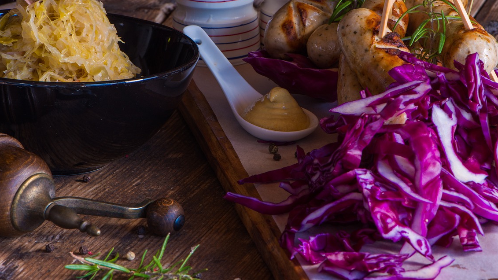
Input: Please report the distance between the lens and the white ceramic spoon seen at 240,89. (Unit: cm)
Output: approximately 72 centimeters
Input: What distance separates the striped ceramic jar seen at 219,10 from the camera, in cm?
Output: approximately 80 centimeters
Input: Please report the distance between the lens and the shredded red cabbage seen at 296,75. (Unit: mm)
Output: approximately 713 millimeters
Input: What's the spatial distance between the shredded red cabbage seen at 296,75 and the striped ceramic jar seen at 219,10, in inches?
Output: approximately 5 inches
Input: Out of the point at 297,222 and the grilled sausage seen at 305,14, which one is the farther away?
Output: the grilled sausage seen at 305,14
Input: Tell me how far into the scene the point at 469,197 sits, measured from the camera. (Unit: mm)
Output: approximately 567 millimeters
